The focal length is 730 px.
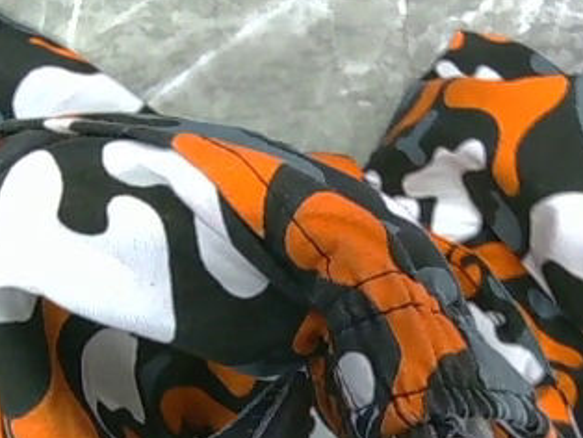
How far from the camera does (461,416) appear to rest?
0.116 m

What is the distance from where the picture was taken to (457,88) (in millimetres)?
272

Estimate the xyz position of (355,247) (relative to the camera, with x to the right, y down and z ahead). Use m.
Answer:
(0.012, 0.006, 0.137)

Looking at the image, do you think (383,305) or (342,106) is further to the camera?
(342,106)

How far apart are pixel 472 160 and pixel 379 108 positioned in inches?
2.61

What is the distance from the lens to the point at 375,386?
0.127 metres

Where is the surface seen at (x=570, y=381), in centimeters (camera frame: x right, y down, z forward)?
(9.7, 5.6, 23.8)

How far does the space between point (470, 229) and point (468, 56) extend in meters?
0.086

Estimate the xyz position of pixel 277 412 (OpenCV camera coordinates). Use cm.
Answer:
(-0.2, 3.3, 12.1)

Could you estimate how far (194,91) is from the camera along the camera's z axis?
29.4 cm

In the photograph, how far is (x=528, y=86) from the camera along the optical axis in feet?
0.821

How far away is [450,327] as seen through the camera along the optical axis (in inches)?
5.19

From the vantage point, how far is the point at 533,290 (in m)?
0.254

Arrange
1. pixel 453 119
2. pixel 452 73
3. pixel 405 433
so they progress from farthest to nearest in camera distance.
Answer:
pixel 452 73 → pixel 453 119 → pixel 405 433

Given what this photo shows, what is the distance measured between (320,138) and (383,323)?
0.602ft

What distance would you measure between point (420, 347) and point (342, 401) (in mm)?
20

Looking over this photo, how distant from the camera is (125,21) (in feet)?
0.946

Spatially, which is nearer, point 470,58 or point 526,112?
point 526,112

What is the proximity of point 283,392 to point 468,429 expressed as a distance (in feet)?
0.116

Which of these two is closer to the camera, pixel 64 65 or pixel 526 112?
pixel 526 112

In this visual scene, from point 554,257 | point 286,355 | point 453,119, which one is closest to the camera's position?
point 286,355

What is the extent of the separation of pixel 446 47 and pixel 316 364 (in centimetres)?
21.1

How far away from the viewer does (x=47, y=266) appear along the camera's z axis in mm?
151
